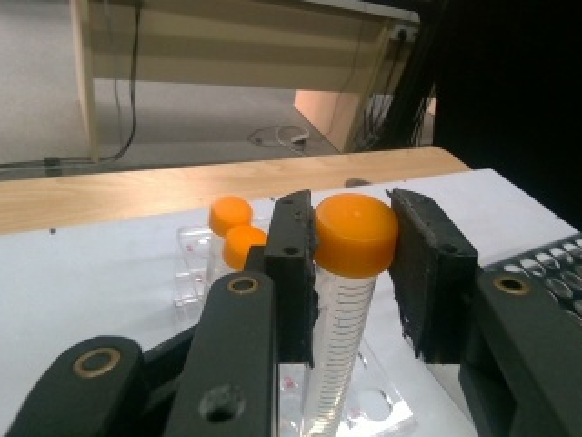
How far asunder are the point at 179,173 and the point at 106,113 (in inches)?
63.56

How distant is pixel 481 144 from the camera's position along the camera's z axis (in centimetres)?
131.9

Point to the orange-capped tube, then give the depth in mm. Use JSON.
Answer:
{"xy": [344, 301], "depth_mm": 102}

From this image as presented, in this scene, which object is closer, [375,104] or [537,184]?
[537,184]

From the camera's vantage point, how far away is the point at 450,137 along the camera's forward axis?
1.442 metres

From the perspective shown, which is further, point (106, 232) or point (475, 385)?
point (106, 232)

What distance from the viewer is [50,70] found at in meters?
2.070

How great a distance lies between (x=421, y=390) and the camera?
0.278 m

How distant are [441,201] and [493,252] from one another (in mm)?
94

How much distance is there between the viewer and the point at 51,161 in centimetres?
147.9

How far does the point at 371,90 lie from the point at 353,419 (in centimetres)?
179.0

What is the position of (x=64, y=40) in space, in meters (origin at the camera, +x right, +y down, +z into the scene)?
(-1.345, -1.057, 2.405)

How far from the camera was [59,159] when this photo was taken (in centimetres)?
150.2

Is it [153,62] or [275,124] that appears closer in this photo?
[153,62]

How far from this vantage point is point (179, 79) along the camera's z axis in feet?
4.776

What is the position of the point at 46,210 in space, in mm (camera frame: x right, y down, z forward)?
(-221, -7, 367)

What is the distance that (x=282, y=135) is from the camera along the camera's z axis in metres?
2.057

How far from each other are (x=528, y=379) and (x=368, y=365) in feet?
0.537
